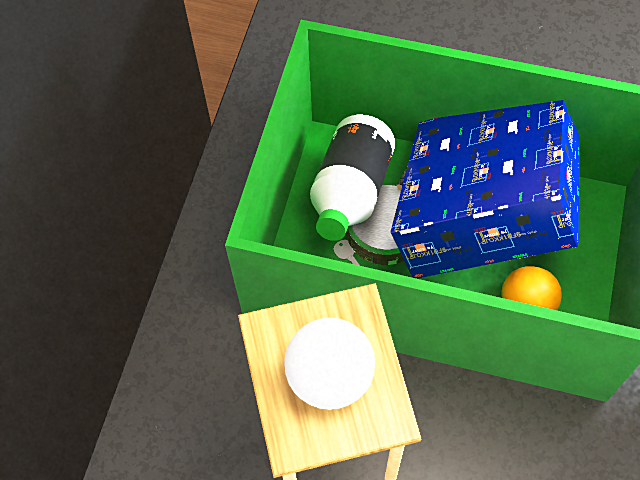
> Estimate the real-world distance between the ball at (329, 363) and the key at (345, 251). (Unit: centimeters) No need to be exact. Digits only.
44
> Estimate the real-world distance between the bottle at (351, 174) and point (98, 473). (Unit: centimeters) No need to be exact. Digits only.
38
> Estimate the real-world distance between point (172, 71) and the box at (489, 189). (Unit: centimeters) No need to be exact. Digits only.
79
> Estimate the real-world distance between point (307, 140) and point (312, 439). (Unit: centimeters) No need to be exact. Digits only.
53
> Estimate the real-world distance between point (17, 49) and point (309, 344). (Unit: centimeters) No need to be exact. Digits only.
59
